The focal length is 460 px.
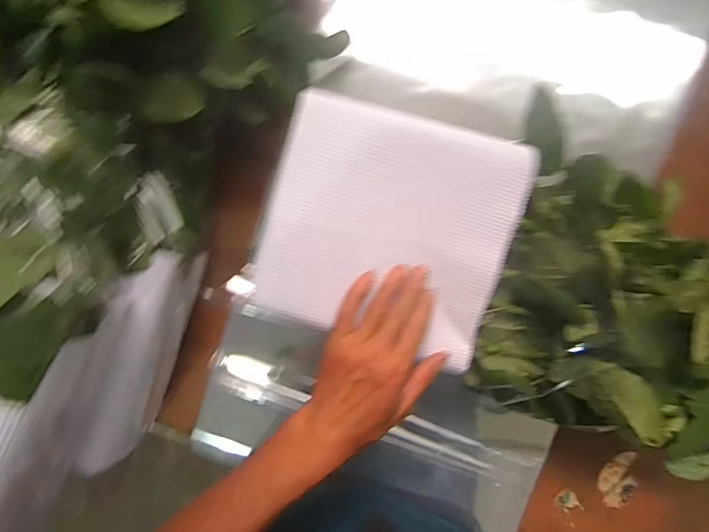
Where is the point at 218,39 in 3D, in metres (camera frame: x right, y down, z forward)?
(-0.123, -0.205, 0.413)

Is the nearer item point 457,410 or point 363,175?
point 363,175

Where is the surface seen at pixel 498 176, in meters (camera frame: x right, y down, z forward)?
(0.126, -0.077, 0.397)

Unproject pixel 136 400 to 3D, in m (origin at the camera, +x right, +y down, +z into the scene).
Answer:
(-0.218, 0.135, 0.456)

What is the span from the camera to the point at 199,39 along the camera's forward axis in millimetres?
400

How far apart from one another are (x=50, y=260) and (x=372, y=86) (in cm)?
38.6

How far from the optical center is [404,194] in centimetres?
39.4

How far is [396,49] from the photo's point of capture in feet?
1.98

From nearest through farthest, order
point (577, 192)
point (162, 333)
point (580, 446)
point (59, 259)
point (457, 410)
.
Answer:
1. point (59, 259)
2. point (577, 192)
3. point (162, 333)
4. point (580, 446)
5. point (457, 410)

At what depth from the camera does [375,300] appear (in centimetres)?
39.5

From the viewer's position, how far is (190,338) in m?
0.56

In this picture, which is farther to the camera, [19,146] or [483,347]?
[483,347]

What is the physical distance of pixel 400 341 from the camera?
1.245 ft

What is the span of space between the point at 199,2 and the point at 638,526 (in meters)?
0.74

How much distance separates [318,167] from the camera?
37.5 cm

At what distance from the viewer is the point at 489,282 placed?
0.42m

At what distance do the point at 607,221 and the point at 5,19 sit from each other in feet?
1.62

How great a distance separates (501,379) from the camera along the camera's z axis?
437 mm

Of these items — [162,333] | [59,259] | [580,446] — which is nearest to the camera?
[59,259]

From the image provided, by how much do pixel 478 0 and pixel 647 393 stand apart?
0.48 m

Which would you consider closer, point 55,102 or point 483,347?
point 55,102

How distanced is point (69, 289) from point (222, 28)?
26.6 cm

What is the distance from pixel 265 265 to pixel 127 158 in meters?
0.15
